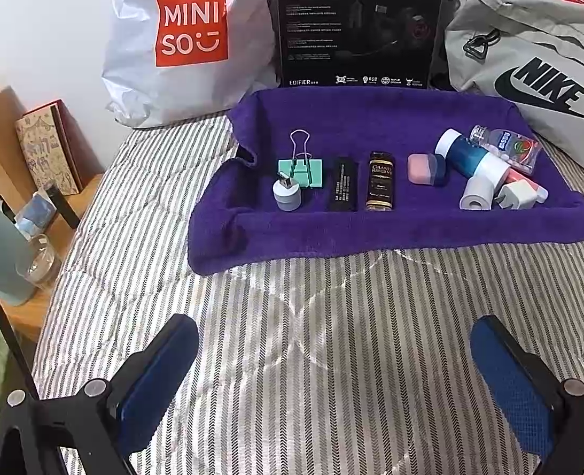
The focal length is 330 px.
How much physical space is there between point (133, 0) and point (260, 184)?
0.924 feet

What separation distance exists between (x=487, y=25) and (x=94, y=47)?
646 millimetres

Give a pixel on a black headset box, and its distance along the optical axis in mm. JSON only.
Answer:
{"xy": [359, 7], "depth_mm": 327}

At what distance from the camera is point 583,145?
0.276 metres

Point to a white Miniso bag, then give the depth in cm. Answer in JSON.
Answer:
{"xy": [185, 13], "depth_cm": 28.0}

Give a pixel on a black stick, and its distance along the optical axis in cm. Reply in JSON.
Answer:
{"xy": [344, 184], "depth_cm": 28.9}

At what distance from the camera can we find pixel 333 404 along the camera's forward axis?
0.193 meters

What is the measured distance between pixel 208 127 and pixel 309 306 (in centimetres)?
27.8

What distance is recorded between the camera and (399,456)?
6.51 inches

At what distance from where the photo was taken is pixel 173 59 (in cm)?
31.9

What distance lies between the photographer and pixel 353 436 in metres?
0.178

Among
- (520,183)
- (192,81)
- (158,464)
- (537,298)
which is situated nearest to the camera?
(158,464)

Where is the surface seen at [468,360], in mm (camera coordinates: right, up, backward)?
(122, -89, -196)

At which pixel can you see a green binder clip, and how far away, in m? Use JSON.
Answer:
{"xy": [301, 168], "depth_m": 0.301}

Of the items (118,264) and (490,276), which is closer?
(490,276)

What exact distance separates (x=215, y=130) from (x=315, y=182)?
17.2 cm

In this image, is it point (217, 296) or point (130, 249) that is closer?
point (217, 296)

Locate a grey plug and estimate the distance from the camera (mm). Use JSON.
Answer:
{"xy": [288, 194], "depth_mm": 274}

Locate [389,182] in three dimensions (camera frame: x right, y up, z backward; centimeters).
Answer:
(8.8, 5.0, -28.8)

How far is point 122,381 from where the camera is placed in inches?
2.93

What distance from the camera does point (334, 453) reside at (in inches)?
6.81

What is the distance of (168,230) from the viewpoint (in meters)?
0.299

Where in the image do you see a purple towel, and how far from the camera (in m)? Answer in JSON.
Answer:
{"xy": [394, 227], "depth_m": 0.239}
